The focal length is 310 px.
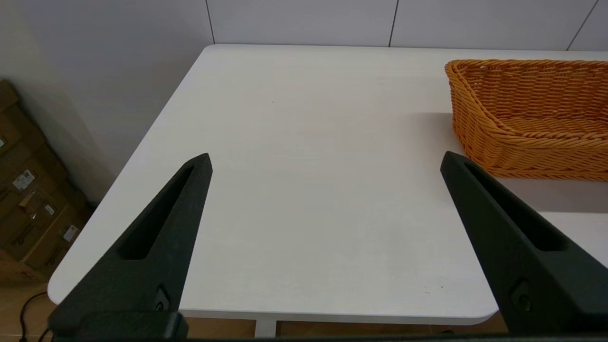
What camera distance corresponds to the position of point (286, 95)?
1.744ft

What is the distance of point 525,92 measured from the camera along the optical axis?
0.479 metres

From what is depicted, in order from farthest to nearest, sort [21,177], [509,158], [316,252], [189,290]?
[21,177] → [509,158] → [316,252] → [189,290]

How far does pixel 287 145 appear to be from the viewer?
439 mm

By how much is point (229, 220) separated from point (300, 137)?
0.170 m

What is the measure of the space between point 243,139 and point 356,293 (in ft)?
0.873

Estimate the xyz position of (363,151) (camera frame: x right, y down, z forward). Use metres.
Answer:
(0.077, -0.034, 0.434)

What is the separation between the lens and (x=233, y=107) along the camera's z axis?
50.2 centimetres

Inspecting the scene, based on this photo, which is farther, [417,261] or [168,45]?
[168,45]

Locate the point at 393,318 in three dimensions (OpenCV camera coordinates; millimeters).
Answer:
(76, 128, 274)

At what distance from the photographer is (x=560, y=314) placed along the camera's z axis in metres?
0.065

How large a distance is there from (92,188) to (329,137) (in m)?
0.976

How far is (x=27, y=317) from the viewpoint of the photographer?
0.901 m

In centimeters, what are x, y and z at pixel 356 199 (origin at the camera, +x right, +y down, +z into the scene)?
(5.8, 2.9, 37.0)

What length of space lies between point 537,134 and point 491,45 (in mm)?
472

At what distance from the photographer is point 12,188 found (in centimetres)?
82.3

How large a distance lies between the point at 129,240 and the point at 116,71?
31.89 inches

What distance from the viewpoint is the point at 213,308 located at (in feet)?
0.891

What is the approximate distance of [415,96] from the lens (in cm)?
54.8

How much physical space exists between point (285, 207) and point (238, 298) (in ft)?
0.373

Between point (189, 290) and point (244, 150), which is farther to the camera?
point (244, 150)

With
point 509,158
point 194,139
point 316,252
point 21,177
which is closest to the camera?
point 316,252
